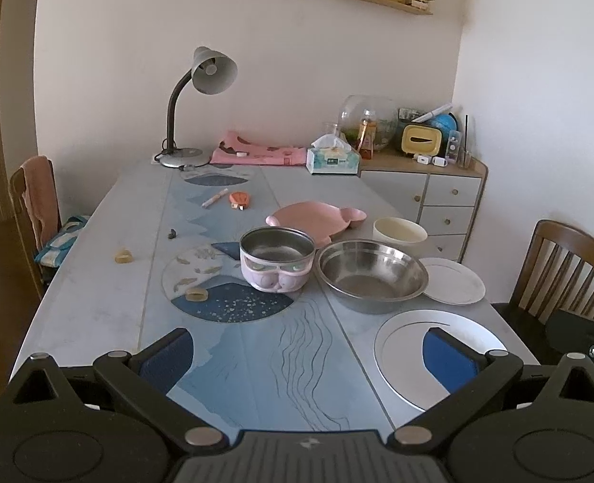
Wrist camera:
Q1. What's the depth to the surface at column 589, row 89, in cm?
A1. 79.6 centimeters

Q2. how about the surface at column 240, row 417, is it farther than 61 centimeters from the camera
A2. no

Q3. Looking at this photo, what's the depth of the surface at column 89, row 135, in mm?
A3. 1238 millimeters

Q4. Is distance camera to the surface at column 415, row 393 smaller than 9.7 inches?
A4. no

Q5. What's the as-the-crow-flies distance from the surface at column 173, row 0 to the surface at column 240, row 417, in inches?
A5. 54.5 inches

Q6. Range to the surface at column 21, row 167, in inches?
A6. 39.1 inches

